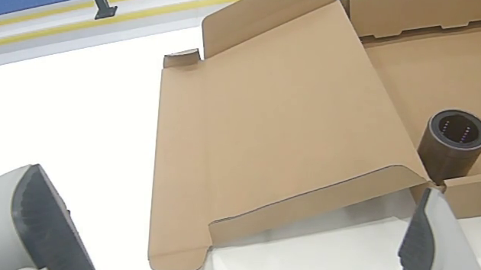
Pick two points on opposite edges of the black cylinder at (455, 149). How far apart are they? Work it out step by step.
Actual span ≈ 4.9 cm
Opposite edges: (425, 131), (474, 161)
Apparent span = √((474 - 425)² + (161 - 131)²) = 57 px
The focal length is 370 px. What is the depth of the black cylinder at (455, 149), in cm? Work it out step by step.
Distance = focal length · actual span / apparent span = 370 · 4.9 / 57 = 31.8 cm
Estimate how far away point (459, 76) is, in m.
0.455
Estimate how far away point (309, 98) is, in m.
0.406
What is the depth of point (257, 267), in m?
0.347
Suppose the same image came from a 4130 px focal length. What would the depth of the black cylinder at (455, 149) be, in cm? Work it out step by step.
Distance = focal length · actual span / apparent span = 4130 · 4.9 / 57 = 355.0 cm
